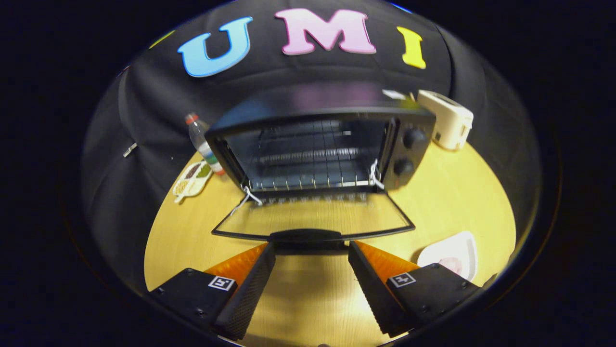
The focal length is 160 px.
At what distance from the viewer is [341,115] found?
180mm

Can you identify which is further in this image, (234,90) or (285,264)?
(234,90)

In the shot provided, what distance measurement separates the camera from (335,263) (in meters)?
0.217

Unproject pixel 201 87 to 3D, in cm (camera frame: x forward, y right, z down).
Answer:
(41.5, -47.6, -43.6)

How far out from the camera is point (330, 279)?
19.5 cm

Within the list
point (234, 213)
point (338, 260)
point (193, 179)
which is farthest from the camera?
point (193, 179)

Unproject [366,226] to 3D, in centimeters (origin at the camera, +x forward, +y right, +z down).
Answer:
(25.7, 9.9, 10.6)

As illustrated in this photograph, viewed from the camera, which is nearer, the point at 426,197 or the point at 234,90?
the point at 426,197

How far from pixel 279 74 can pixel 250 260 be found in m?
0.657

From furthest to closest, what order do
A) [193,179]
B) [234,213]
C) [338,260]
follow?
[193,179]
[234,213]
[338,260]

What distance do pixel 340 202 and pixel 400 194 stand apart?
13.3cm

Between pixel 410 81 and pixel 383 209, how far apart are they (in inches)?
30.05

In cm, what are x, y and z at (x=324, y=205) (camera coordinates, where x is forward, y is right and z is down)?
(31.2, 2.4, 6.8)

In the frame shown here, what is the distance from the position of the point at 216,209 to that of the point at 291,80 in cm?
58.6

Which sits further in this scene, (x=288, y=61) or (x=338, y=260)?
(x=288, y=61)

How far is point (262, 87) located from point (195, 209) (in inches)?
22.32

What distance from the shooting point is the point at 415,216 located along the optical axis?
246mm

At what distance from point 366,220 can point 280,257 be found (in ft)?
0.586

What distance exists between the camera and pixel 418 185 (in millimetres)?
299

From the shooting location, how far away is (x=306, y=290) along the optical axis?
18.3 cm

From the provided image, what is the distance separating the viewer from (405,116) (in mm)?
172

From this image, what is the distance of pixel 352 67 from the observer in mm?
471

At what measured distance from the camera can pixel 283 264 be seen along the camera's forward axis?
22.9 cm
